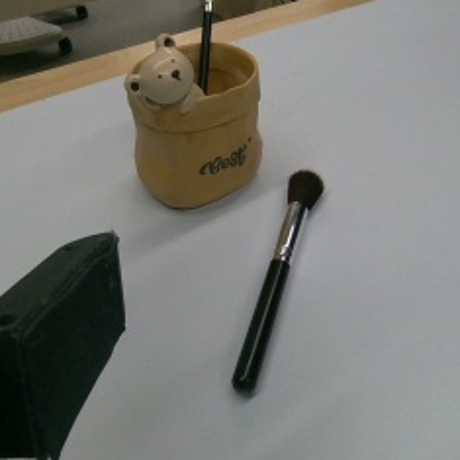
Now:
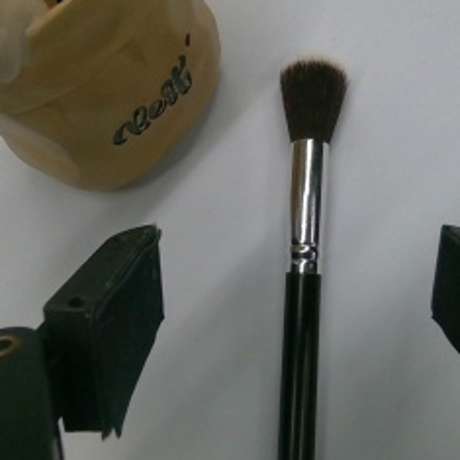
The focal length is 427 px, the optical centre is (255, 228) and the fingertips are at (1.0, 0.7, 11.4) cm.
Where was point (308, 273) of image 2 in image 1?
[284, 261]
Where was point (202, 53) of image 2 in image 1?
[253, 151]
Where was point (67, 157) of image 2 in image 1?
[172, 170]
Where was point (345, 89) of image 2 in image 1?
[322, 188]
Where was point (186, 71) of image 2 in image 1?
[244, 153]
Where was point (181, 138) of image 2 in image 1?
[228, 193]
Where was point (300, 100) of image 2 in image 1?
[297, 184]
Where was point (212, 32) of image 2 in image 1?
[260, 147]
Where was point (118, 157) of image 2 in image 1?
[196, 183]
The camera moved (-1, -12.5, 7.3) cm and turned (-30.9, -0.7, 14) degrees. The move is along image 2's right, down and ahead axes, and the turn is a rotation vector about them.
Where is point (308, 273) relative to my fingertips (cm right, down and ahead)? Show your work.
Same point in image 1: (284, 261)
Lens distortion: small
Corrected for the turn = (284, 261) rotated by (30.9, 0.7, -14) degrees = (270, 7)
Disparity in y = 7 - 273 = -266 px
Pixels from centre = 7 - 228 = -221 px
Depth = (focal length * move down - pixels from centre * move ahead) / disparity = (427 * (-12.5) - (-221) * 7.3) / (-266) = (-5337.5 - (-1613.3)) / (-266) = -3724.2 / (-266) = 14.0 cm
Right of the camera = (x - centre x) * depth / focal length = (308 - 255) * 14.0 / 427 = 1.7 cm
Down from the camera = (y - centre y) * depth / focal length = (273 - 228) * 14.0 / 427 = 1.5 cm
From the fingertips = (right, down, depth) - fingertips = (1.7, 1.5, 14.0) - (1.0, 0.7, 11.4) = (0.7, 0.8, 2.6) cm
Between the fingers? no
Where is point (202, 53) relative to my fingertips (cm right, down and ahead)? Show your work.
Same point in image 1: (253, 151)
Lens distortion: small
Corrected for the turn = (253, 151) rotated by (30.9, 0.7, -14) degrees = (200, -138)
Disparity in y = -138 - 53 = -191 px
Pixels from centre = -138 - 228 = -366 px
Depth = (focal length * move down - pixels from centre * move ahead) / disparity = (427 * (-12.5) - (-366) * 7.3) / (-191) = (-5337.5 - (-2671.8)) / (-191) = -2665.7 / (-191) = 14.0 cm
Right of the camera = (x - centre x) * depth / focal length = (202 - 255) * 14.0 / 427 = -1.7 cm
Down from the camera = (y - centre y) * depth / focal length = (53 - 228) * 14.0 / 427 = -5.7 cm
From the fingertips = (right, down, depth) - fingertips = (-1.7, -5.7, 14.0) - (1.0, 0.7, 11.4) = (-2.7, -6.4, 2.6) cm
Between the fingers? no
